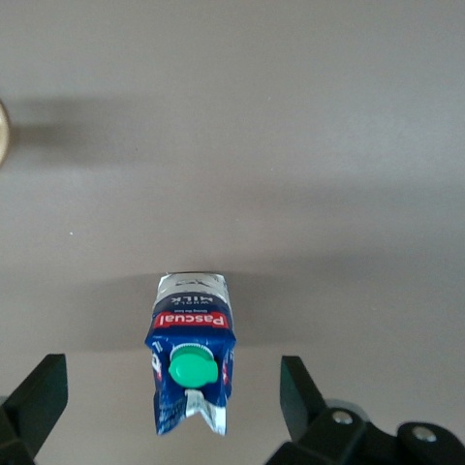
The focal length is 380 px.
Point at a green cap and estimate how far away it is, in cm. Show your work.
Location: (192, 368)
Edge pixels: (170, 367), (217, 367)
Apparent size = 217 - 170 = 47 px
Real size ~ 3.4 cm
Distance from the camera = focal length * real size / apparent size = 380 * 3.4 / 47 = 27.5 cm
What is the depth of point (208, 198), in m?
0.44
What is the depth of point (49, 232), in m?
0.44
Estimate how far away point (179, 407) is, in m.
0.27
